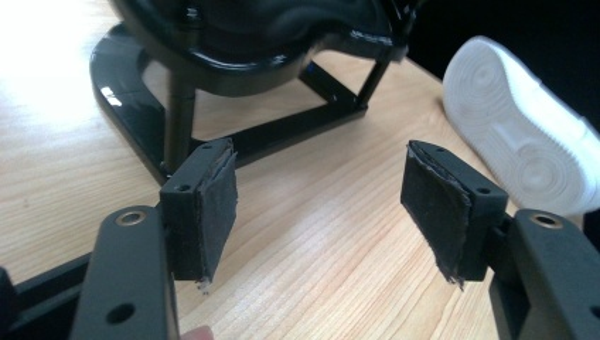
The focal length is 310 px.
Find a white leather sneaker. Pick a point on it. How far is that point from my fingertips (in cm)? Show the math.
Where the fingertips would meet: pixel (313, 156), depth ≈ 10.8 cm
White leather sneaker: pixel (522, 133), depth ≈ 37.4 cm
Forward = object depth − fingertip depth = 37.4 − 10.8 = 26.6 cm
Right of the fingertips ≈ 26.9 cm
Down from the fingertips ≈ -4.0 cm
Distance = √(forward² + right² + down²) = √(26.6² + 26.9² + (-4.0)²) = 38.0 cm
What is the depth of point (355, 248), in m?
0.24
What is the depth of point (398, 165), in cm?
34.1
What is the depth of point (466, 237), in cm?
7.9
